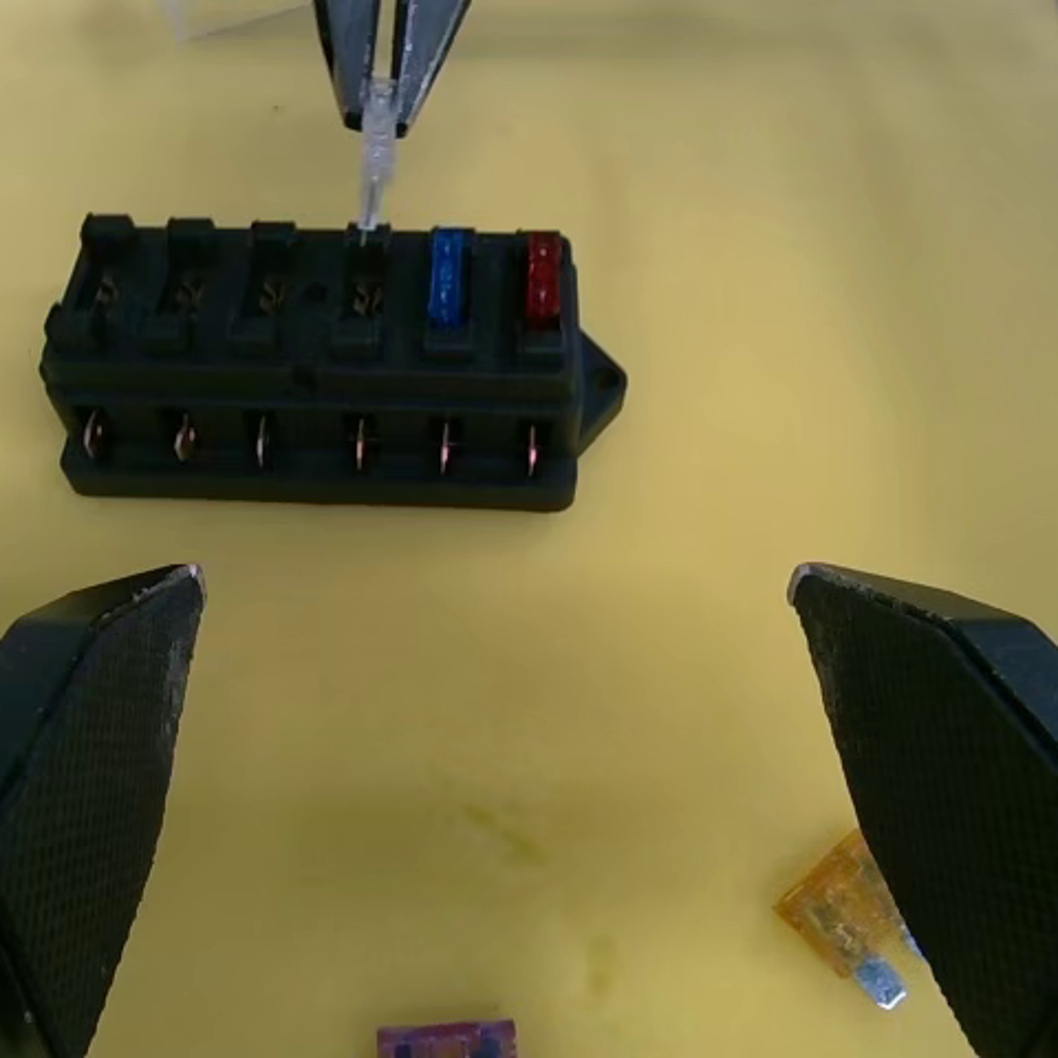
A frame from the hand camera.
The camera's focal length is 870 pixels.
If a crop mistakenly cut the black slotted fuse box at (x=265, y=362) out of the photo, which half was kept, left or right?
Right
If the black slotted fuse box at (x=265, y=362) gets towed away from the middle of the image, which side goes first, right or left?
Left
